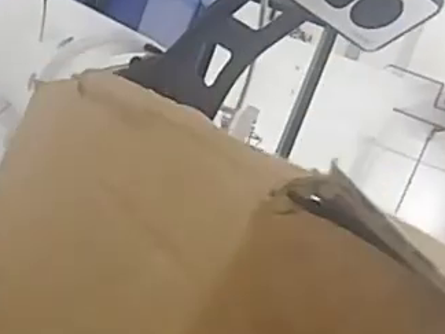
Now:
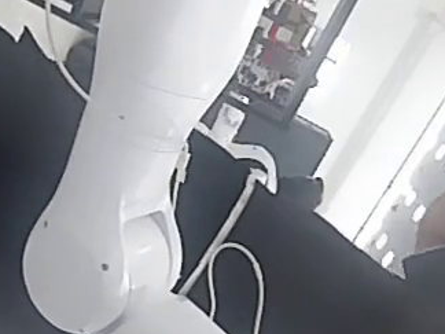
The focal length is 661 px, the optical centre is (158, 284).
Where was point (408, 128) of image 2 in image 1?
hidden
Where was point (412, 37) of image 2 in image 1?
[355, 162]
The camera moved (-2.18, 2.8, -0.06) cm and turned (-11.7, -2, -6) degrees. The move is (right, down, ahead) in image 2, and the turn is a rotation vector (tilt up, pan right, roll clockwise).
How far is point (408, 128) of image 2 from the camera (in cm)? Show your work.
Same point in image 1: hidden, so can't triangulate
Depth ~ 730.3 cm
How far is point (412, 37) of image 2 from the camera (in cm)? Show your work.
Same point in image 1: (355, 162)
Lens distortion: small
Without the rotation = (355, 162) rotated by (11.7, 2, 6) degrees = (413, 37)
Disparity in x = 413 - 412 = 1 px, too small to triangulate
Depth ~ 705.4 cm
